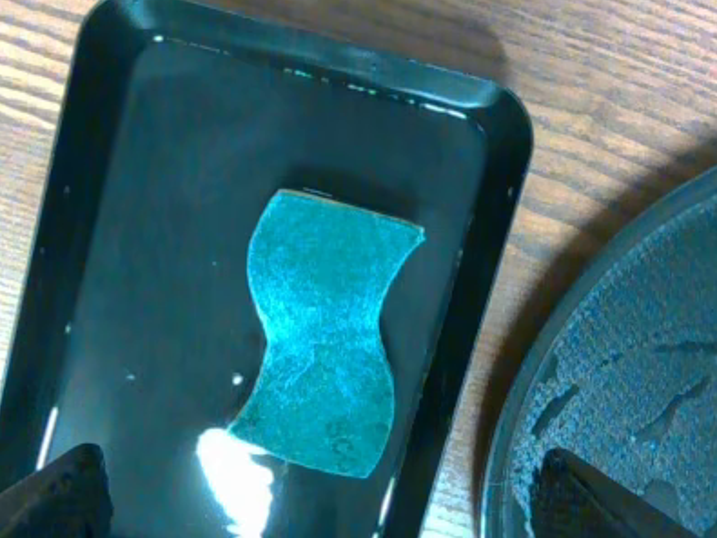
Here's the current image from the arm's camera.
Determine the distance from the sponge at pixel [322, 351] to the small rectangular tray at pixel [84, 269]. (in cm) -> Roughly 12.1 centimetres in a straight line.
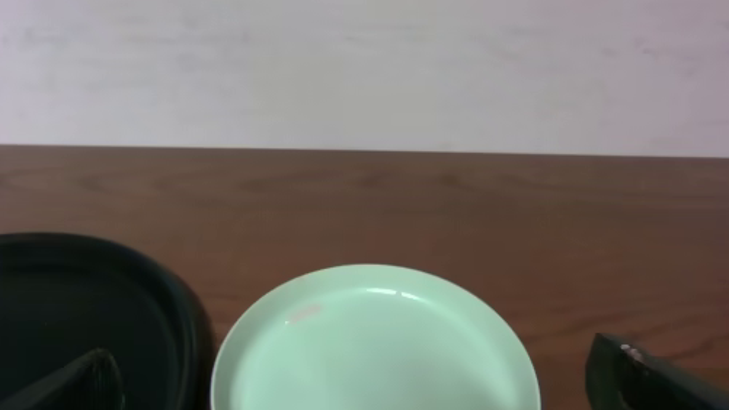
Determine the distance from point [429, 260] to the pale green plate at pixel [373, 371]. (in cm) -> Roughly 14.1 centimetres in a straight line.
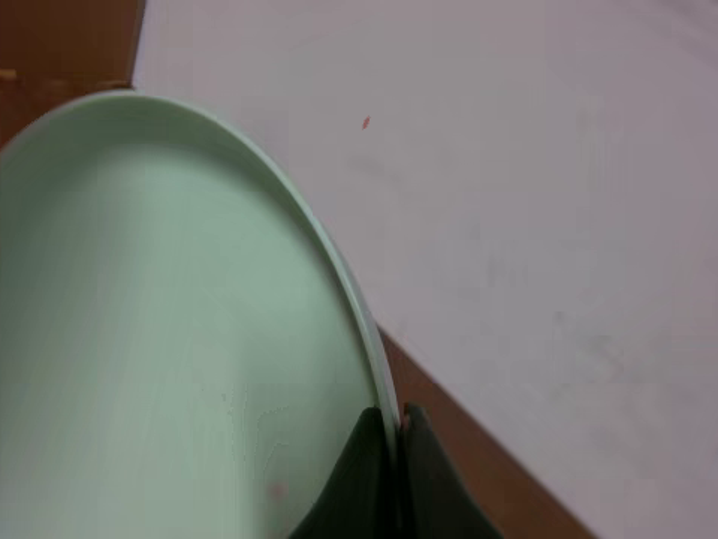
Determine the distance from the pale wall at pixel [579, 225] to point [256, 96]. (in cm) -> Roughly 35.8 centimetres in a straight line.
